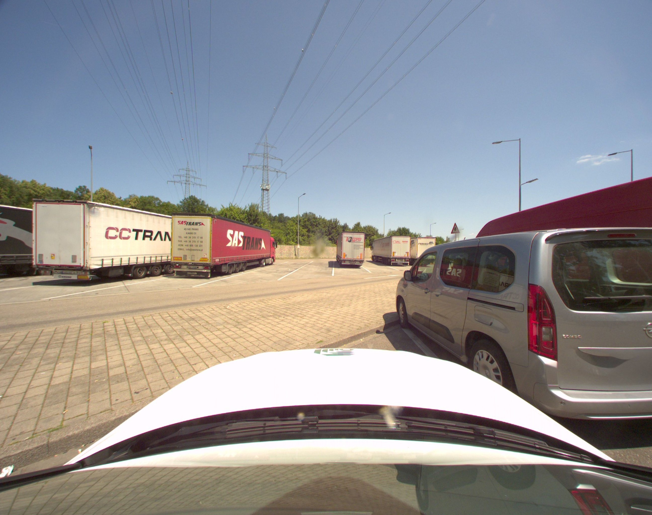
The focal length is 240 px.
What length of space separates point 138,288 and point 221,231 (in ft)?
19.6

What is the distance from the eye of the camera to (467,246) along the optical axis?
304 centimetres

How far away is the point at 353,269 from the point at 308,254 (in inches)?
1035

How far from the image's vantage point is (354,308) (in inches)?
262

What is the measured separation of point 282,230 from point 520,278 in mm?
50759

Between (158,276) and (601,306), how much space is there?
1943cm

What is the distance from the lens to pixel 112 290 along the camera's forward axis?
1097cm

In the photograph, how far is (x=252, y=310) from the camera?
247 inches

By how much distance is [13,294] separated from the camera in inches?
379

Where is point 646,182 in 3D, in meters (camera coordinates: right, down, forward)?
(4.08, -0.94, 3.15)

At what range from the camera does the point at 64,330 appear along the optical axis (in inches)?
179

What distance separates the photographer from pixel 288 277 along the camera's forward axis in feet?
55.5

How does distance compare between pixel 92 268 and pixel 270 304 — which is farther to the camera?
pixel 92 268

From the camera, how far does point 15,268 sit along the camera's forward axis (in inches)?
591

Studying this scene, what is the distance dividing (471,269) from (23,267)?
75.1 ft

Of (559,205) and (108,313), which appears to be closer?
(559,205)

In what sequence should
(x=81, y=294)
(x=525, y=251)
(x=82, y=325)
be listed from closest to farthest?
1. (x=525, y=251)
2. (x=82, y=325)
3. (x=81, y=294)

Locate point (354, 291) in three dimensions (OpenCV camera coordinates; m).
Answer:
(0.93, 1.35, 9.42)

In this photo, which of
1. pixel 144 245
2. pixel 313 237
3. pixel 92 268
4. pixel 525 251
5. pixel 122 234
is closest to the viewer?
pixel 525 251

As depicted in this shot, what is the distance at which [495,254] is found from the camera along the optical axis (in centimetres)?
259

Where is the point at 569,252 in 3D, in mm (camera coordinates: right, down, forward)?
(2187, -29, 2230)

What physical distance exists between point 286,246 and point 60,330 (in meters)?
43.3

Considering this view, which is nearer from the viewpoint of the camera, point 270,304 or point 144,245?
point 270,304
